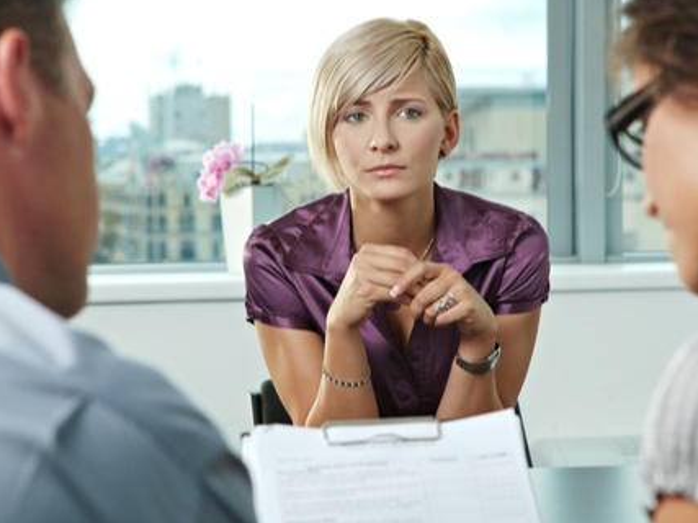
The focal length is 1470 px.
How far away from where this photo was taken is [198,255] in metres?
4.88

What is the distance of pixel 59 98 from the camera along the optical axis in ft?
3.29

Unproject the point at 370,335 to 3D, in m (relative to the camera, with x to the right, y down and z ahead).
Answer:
(0.04, 0.13, 2.58)

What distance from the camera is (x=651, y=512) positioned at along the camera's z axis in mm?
1019

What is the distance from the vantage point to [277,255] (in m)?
2.63

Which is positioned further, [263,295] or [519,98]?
[519,98]

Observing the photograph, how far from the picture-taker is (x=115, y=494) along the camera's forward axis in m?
0.82

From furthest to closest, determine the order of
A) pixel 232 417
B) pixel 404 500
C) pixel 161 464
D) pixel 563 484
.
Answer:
1. pixel 232 417
2. pixel 563 484
3. pixel 404 500
4. pixel 161 464

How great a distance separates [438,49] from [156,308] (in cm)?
197

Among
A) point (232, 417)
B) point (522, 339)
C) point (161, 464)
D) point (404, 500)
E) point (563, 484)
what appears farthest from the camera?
point (232, 417)

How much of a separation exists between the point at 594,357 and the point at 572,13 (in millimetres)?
1144

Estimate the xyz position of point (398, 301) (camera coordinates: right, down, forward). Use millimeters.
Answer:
(81, 67, 2440)

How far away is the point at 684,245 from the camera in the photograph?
108 centimetres

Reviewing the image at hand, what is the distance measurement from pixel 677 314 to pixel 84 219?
3690 millimetres

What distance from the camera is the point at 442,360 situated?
8.37ft

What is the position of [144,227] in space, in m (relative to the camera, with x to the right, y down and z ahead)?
(-0.68, -0.11, 4.90)

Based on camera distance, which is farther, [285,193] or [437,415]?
[285,193]

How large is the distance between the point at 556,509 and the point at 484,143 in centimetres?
292

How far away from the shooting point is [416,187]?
2610mm

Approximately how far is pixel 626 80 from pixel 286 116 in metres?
3.69

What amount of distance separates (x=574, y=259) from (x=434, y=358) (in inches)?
93.3

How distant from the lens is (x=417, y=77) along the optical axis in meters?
2.61
